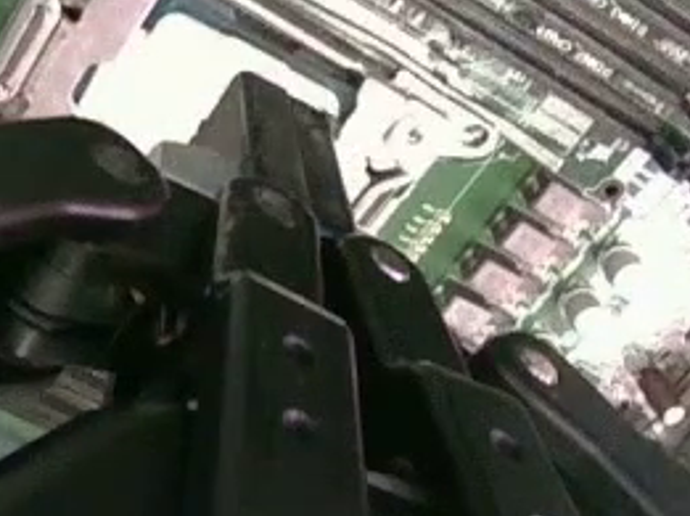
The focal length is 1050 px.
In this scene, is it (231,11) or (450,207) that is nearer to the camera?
(231,11)

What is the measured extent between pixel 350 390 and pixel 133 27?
0.117m

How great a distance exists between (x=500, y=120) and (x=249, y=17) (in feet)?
0.183

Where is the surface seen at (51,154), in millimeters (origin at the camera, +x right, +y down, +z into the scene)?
(-30, -10, 103)

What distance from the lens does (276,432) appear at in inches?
3.21

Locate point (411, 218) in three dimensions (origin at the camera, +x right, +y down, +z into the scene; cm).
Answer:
(1.3, -0.9, 22.5)

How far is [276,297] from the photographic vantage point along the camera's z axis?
0.323ft

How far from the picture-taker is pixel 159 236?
0.111 m

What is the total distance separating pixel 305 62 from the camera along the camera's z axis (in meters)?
0.198

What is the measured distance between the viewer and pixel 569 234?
0.229m

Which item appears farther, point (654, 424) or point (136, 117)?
point (654, 424)

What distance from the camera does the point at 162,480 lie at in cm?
8.0

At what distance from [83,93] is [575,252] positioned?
0.109 m

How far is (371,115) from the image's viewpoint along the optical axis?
0.667 ft

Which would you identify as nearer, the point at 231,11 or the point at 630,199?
the point at 231,11

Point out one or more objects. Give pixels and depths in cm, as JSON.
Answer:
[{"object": "cpu", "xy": [159, 67], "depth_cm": 19.3}]

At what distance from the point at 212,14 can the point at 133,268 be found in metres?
0.097

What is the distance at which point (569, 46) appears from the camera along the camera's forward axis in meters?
0.207
